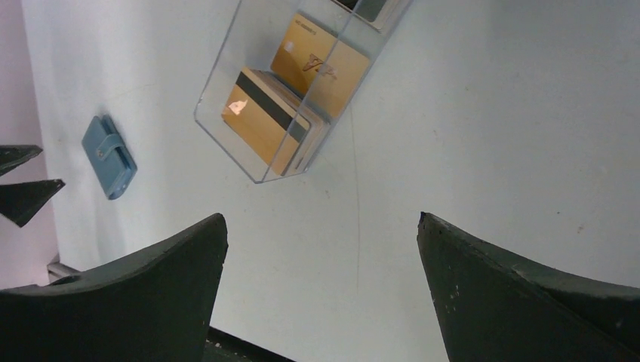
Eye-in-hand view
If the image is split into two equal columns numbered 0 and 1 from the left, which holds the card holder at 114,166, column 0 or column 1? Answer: column 0
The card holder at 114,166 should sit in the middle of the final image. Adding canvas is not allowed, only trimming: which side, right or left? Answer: right
